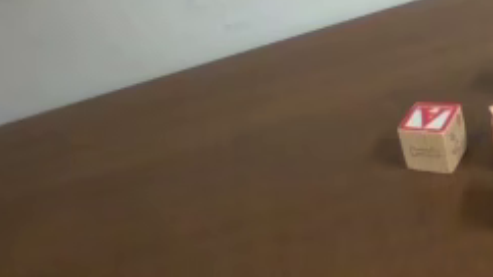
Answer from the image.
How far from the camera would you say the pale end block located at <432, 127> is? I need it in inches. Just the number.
15.1
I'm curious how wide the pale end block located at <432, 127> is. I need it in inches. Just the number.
1.5
